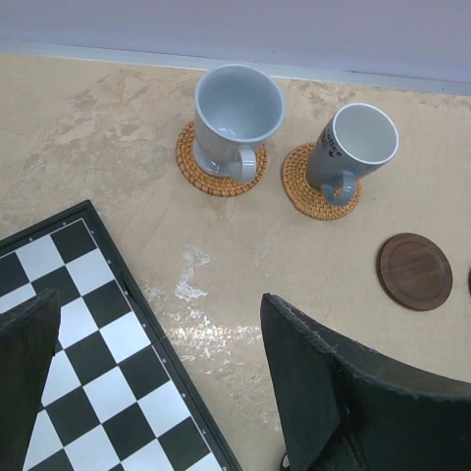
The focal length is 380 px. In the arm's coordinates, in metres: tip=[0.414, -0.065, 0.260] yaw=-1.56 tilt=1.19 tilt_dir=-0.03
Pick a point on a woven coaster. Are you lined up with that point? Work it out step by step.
Woven coaster: pixel (215, 185)
Going straight down, the gripper lands at: (145, 345)
Error right in the picture: about 0.074 m
Error up in the picture: about 0.176 m
Picture right, in the arm's axes = (cos(yaw), sin(yaw)) = (cos(-1.56), sin(-1.56)) = (0.011, -1.000)
Picture up, in the arm's axes = (-sin(yaw), cos(yaw)) = (1.000, 0.011)
Move = error right * picture right + error up * picture up = 0.074 * (0.011, -1.000) + 0.176 * (1.000, 0.011) = (0.177, -0.072) m
New position = tip + move = (0.414, -0.065) + (0.177, -0.072) = (0.591, -0.137) m
Distance to move = sqrt(0.177^2 + (-0.072)^2) = 0.191 m
Lined up (within 0.02 m)? 0.191 >= 0.02, so no
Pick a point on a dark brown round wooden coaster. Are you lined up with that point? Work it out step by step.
Dark brown round wooden coaster: pixel (415, 277)
Going straight down, the gripper lands at: (145, 345)
Error right in the picture: about 0.301 m
Error up in the picture: about 0.077 m
Picture right, in the arm's axes = (cos(yaw), sin(yaw)) = (cos(-1.56), sin(-1.56)) = (0.011, -1.000)
Picture up, in the arm's axes = (-sin(yaw), cos(yaw)) = (1.000, 0.011)
Move = error right * picture right + error up * picture up = 0.301 * (0.011, -1.000) + 0.077 * (1.000, 0.011) = (0.080, -0.300) m
New position = tip + move = (0.414, -0.065) + (0.080, -0.300) = (0.494, -0.365) m
Distance to move = sqrt(0.080^2 + (-0.300)^2) = 0.310 m
Lined up (within 0.02 m)? 0.310 >= 0.02, so no
